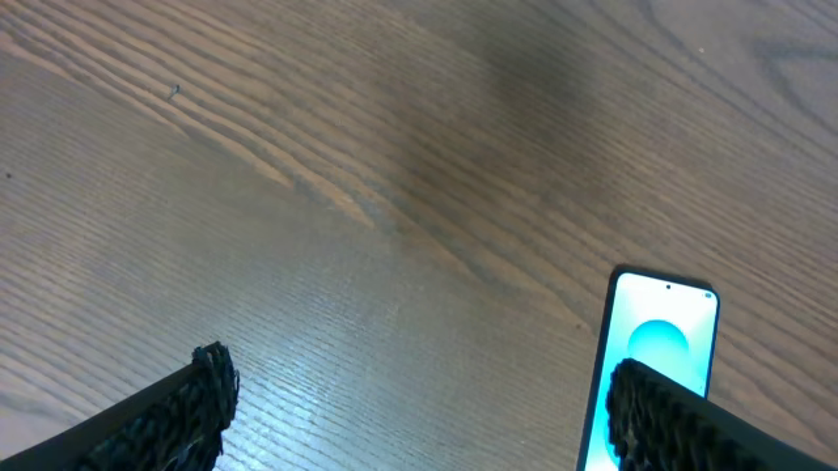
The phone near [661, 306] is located 25.0 centimetres from the end effector's fingertips.
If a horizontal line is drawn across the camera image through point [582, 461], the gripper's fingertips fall above it.
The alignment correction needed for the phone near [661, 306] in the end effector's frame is 16.2 centimetres right and 9.6 centimetres down.
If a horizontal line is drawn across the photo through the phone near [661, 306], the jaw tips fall below it.
